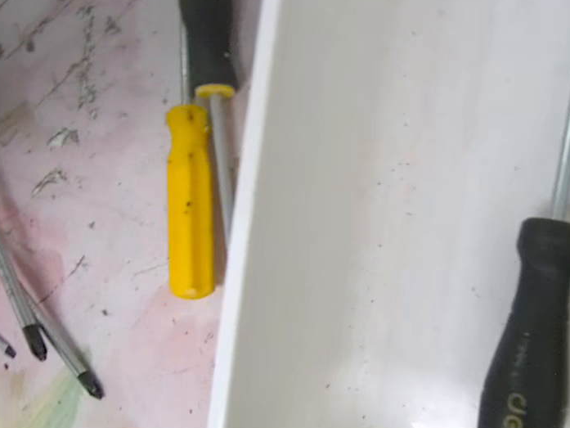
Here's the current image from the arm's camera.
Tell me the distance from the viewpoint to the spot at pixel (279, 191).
Somewhere near 15.5 centimeters.
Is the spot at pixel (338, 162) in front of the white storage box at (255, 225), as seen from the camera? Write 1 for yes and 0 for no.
0
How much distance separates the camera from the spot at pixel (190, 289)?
Looks like 21.6 centimeters.
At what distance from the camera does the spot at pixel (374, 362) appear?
It's about 19.5 centimeters away.
